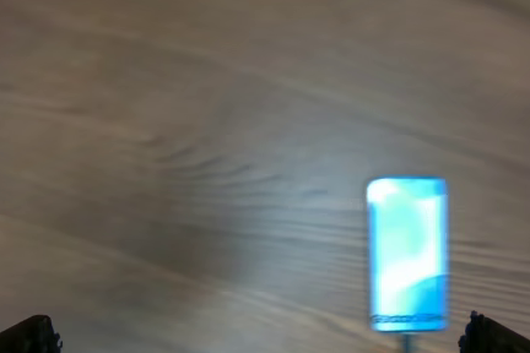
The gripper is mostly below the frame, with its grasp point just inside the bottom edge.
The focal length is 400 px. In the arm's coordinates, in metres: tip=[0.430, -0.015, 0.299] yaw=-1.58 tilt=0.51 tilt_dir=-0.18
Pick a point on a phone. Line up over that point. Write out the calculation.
Phone: pixel (409, 254)
Going straight down, the gripper lands at: (219, 248)
Gap right in the image ~ 0.193 m
Gap up in the image ~ -0.005 m
Image right, in the arm's axes = (cos(yaw), sin(yaw)) = (cos(-1.58), sin(-1.58)) = (-0.009, -1.000)
Image up, in the arm's axes = (-sin(yaw), cos(yaw)) = (1.000, -0.009)
Move = gap right * image right + gap up * image up = 0.193 * (-0.009, -1.000) + (-0.005) * (1.000, -0.009) = (-0.007, -0.193) m
Goal = tip + move = (0.430, -0.015) + (-0.007, -0.193) = (0.423, -0.208) m
Distance to move = sqrt((-0.007)**2 + (-0.193)**2) = 0.193 m
Lined up before the move (within 0.02 m)? 0.193 >= 0.02, so no
